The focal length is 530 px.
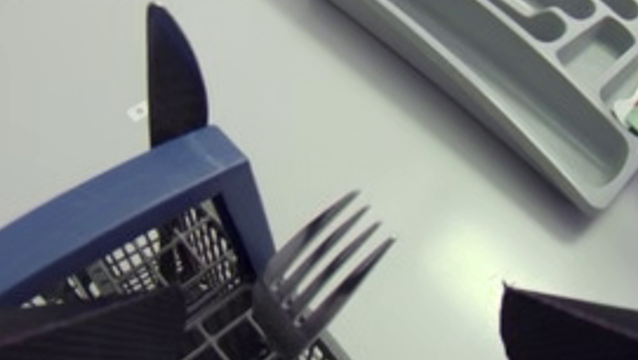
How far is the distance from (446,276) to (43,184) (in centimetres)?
30.0

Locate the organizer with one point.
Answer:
(408, 10)

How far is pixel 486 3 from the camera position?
434 millimetres

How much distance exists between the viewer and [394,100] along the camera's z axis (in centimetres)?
43.0

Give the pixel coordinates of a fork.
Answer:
(316, 260)

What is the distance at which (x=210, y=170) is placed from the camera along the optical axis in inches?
4.93

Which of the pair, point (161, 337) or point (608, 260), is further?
point (608, 260)

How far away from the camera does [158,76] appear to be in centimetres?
13.8

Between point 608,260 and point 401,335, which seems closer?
point 401,335

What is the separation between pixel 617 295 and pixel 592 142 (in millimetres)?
135

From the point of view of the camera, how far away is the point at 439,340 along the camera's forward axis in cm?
32.0

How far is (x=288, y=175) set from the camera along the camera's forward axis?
384 mm

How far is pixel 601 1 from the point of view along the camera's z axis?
0.514 meters

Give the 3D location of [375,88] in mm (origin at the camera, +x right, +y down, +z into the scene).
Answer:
(47, -76, 437)

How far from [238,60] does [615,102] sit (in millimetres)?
346

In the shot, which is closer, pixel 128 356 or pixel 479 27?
pixel 128 356

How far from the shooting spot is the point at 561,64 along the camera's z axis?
407 mm

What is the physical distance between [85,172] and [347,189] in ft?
0.643

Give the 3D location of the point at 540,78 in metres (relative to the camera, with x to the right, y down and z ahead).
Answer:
(0.188, -0.086, 0.421)
